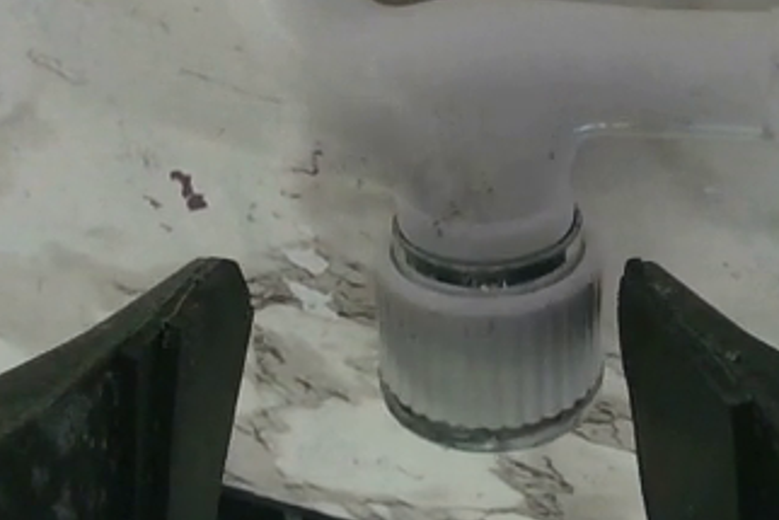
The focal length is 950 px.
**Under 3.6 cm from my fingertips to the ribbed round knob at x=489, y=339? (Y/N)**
Y

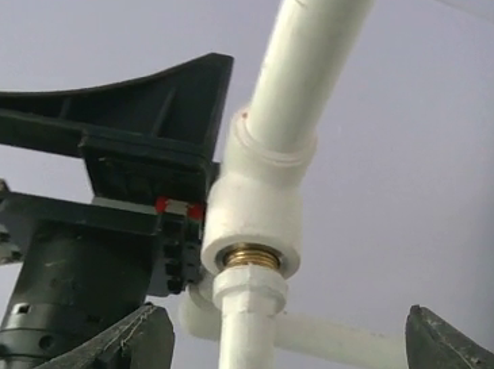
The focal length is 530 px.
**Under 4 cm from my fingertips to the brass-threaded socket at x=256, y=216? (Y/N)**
N

